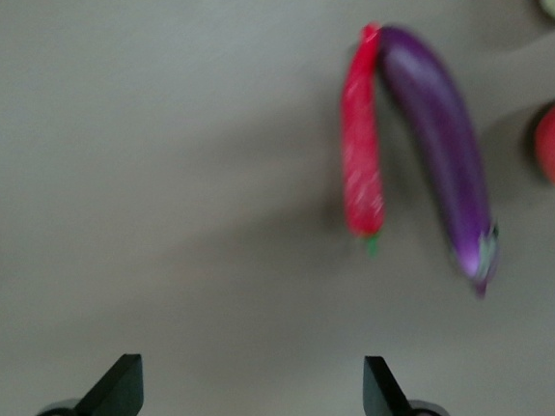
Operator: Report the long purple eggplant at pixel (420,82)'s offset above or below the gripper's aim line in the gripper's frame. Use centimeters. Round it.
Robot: In the gripper's own frame, the vertical correction needed to align with the long purple eggplant at pixel (420,82) is 15 cm up.
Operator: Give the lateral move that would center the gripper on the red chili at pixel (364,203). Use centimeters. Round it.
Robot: Roughly 8 cm right.
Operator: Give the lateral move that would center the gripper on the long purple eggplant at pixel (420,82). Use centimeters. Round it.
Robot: Roughly 11 cm right.
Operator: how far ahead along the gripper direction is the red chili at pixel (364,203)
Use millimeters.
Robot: The red chili at pixel (364,203) is 140 mm ahead.
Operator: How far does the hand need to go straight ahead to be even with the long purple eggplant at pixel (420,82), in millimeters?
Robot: The long purple eggplant at pixel (420,82) is 102 mm ahead.
